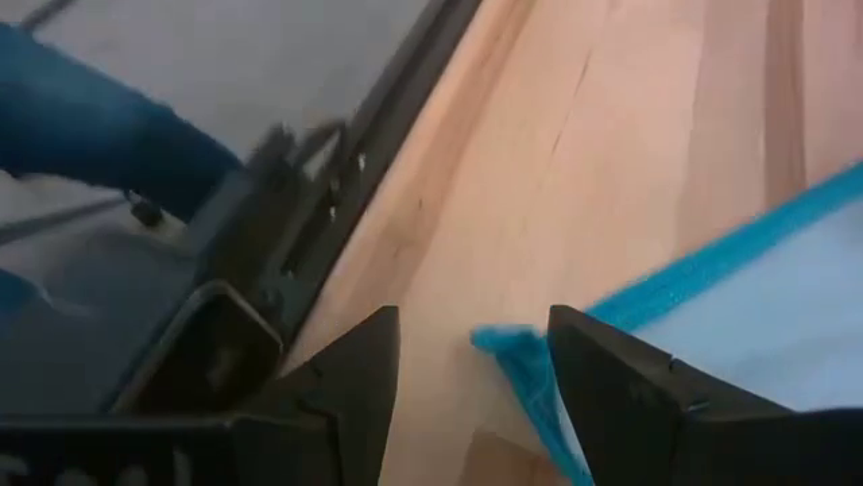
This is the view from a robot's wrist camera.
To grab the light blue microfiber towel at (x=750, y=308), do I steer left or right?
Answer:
right
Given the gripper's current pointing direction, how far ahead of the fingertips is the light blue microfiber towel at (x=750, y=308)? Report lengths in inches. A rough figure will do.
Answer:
1
